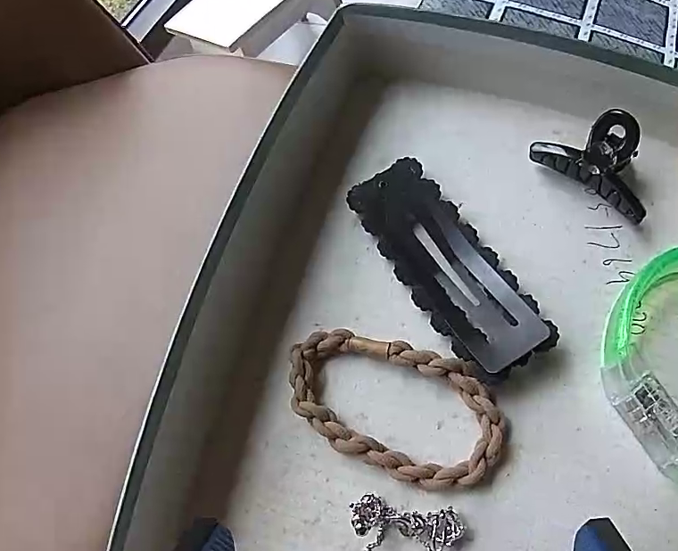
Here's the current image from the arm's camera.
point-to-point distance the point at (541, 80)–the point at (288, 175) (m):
0.098
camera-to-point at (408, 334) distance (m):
0.167
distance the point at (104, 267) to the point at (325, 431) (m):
0.265
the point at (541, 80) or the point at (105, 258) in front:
point at (541, 80)
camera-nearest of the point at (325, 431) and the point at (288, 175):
point at (325, 431)
